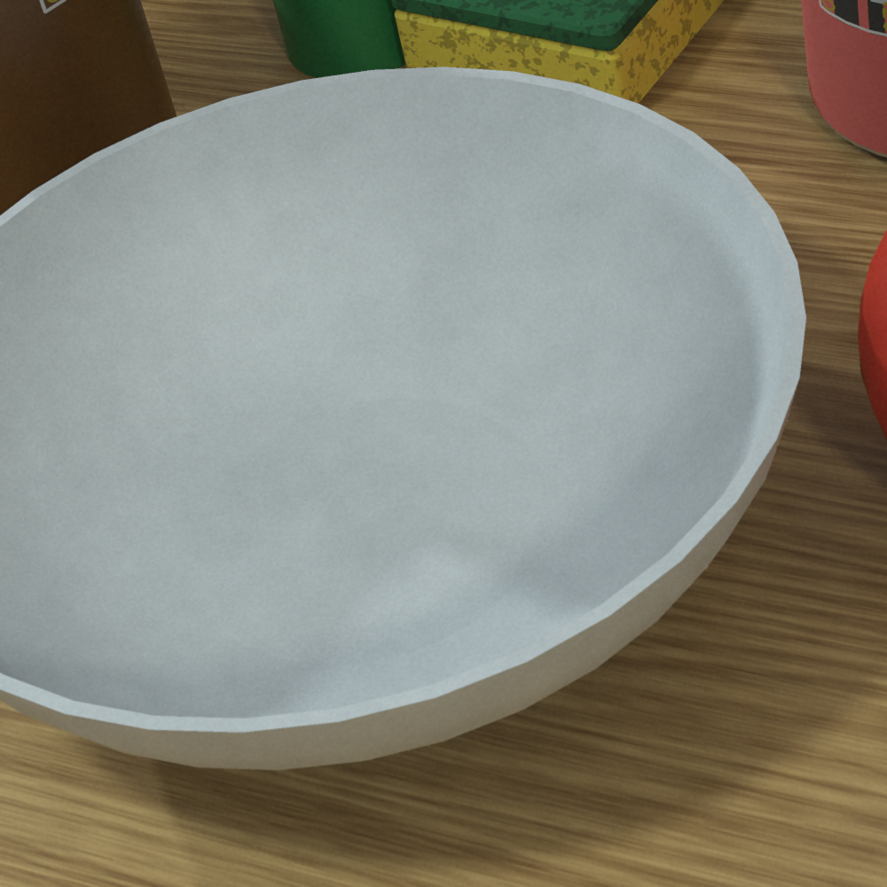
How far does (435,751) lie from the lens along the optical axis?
0.455 metres

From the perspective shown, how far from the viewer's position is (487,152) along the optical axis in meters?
0.529

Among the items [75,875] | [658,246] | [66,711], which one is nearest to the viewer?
[66,711]

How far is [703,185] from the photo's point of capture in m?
0.490

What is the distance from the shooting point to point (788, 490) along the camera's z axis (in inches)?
19.21

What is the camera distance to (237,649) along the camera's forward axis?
47.7 cm

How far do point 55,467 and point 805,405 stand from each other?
6.32 inches

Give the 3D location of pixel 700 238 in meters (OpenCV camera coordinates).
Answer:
(0.053, -0.043, 0.494)

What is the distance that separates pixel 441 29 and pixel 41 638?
209 mm

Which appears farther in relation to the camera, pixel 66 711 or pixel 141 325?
pixel 141 325

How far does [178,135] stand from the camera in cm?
53.1

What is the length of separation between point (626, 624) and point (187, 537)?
12.8 cm

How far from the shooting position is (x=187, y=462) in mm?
519

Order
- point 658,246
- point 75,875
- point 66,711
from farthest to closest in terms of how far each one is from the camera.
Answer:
1. point 658,246
2. point 75,875
3. point 66,711

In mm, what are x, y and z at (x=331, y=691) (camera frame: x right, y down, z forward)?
(-22, 48, 464)

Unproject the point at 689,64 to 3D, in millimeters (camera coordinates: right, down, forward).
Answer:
(62, -96, 602)

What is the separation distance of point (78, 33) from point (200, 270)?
2.43 inches

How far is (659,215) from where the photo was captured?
50.4 cm

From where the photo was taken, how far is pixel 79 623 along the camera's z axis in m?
0.480

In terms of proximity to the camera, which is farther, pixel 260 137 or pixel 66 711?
pixel 260 137

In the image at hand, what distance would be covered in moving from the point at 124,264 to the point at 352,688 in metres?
0.124

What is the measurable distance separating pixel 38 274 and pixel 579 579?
0.463ft
